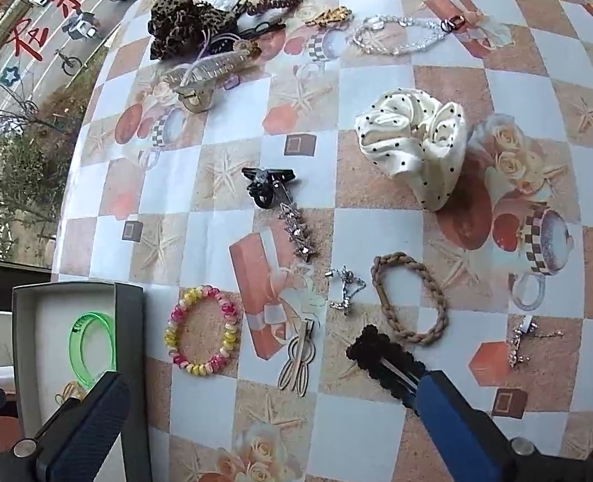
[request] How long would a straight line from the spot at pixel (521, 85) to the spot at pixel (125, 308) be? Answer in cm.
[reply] about 38.9 cm
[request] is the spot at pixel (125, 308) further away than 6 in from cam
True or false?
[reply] true
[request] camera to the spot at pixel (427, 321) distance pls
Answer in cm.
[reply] about 21.1 cm
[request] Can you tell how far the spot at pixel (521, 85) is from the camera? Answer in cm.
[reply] about 21.9 cm
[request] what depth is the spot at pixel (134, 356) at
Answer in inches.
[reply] about 10.2 in
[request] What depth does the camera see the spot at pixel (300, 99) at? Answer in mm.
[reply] about 279 mm
